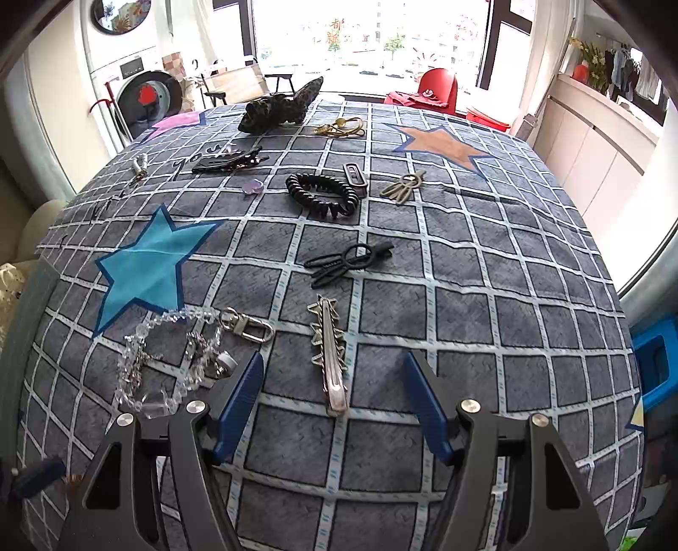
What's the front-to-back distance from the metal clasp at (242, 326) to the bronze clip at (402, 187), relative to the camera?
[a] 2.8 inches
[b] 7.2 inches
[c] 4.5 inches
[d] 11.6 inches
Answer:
[a]
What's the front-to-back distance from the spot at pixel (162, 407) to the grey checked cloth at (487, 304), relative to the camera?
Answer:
1.3 inches
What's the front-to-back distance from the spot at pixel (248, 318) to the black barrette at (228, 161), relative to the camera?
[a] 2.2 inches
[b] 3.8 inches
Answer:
[b]
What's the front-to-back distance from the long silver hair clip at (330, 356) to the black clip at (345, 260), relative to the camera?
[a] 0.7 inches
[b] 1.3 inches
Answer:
[b]
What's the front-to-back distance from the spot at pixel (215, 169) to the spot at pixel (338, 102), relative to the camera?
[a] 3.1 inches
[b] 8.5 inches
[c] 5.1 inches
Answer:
[c]
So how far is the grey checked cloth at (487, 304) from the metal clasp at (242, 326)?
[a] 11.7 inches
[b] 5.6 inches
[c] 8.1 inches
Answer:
[b]
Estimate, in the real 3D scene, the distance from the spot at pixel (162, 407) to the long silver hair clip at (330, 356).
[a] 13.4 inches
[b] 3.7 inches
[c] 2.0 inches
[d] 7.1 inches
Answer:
[b]
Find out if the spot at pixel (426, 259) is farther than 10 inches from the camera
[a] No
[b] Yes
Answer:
[a]
